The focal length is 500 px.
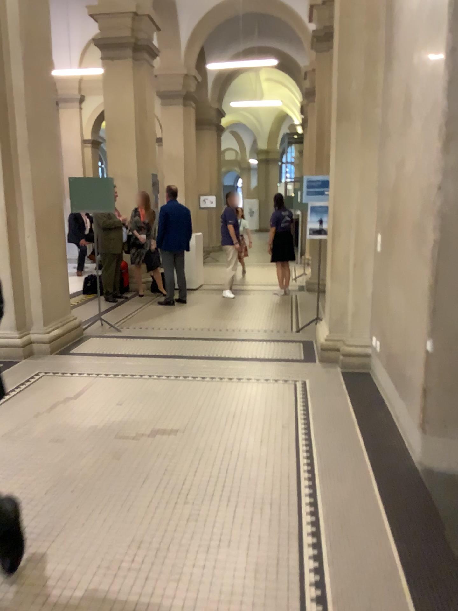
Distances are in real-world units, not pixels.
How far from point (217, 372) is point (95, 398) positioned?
3.72ft

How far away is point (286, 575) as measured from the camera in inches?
80.1

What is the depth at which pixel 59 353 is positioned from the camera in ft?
16.1

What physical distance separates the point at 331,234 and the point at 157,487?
3.01 metres

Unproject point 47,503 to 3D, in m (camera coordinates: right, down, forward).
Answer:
(-0.91, 1.03, 2.54)

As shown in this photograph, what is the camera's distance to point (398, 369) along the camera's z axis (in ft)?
11.3

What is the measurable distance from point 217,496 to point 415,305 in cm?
152

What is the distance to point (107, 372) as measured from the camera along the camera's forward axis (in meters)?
4.50

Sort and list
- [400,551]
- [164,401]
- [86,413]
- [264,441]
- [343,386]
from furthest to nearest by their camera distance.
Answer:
[343,386]
[164,401]
[86,413]
[264,441]
[400,551]

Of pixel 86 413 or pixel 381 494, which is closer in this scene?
pixel 381 494

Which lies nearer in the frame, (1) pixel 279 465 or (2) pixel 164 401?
(1) pixel 279 465

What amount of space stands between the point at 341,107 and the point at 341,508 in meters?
3.49

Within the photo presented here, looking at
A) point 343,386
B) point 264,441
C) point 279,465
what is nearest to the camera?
point 279,465

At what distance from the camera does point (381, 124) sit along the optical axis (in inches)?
156

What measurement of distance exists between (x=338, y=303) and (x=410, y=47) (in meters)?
2.27

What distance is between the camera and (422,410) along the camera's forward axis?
279 cm

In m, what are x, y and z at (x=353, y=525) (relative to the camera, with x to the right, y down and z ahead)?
(0.58, 1.05, 2.35)

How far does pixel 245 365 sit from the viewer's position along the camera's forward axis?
4.73 metres

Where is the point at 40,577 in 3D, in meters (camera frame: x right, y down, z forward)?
(-0.75, 1.12, 2.02)

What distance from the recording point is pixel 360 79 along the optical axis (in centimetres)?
430

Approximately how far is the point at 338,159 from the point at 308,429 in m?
2.53

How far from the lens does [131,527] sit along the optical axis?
2.34m
